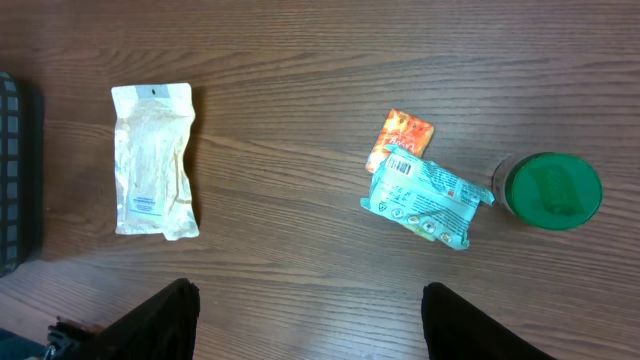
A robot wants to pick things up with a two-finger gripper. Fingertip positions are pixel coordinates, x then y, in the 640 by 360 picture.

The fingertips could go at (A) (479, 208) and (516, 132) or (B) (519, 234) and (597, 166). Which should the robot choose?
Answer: B

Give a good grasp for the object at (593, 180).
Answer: [[528, 233], [557, 143]]

